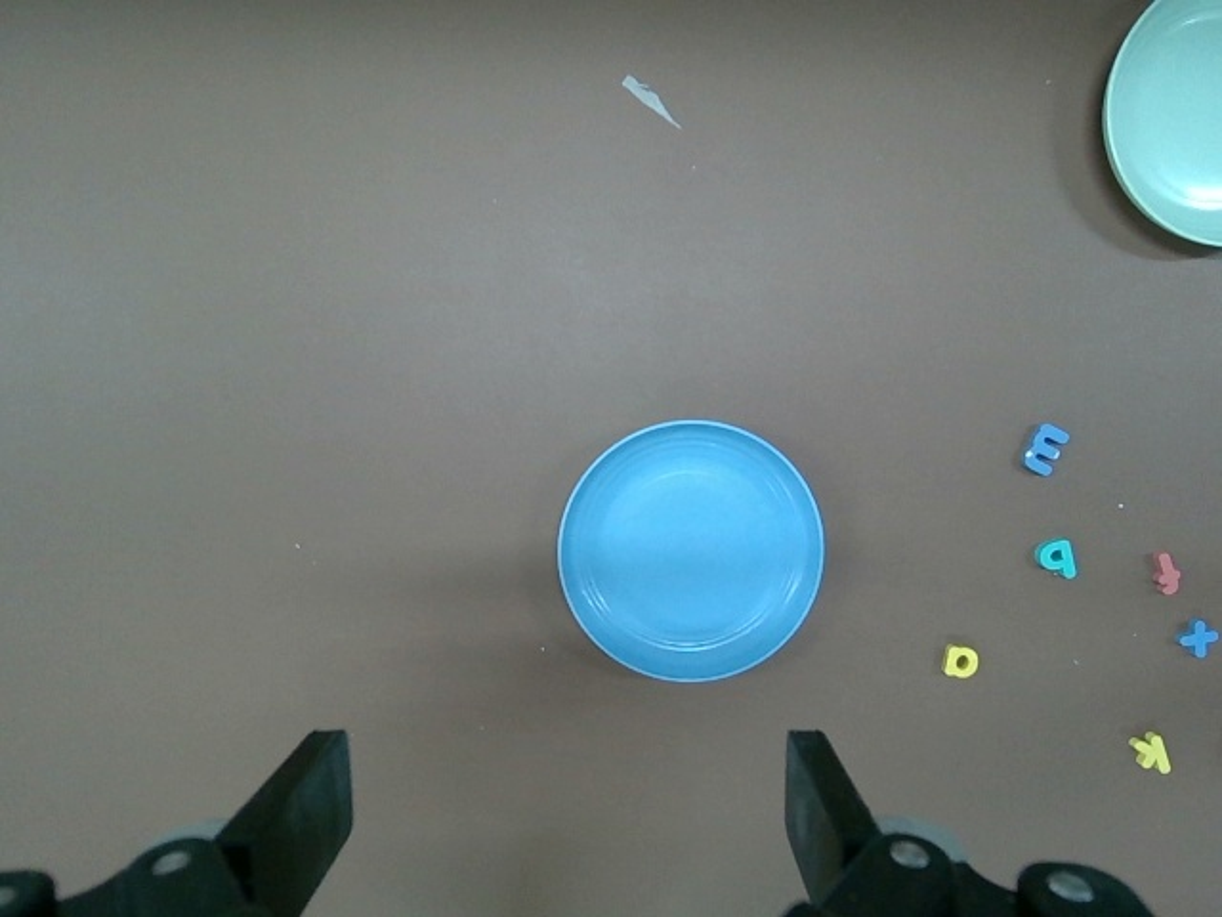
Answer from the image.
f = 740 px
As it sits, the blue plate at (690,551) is 0.020 m tall.
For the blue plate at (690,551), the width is 0.196 m.
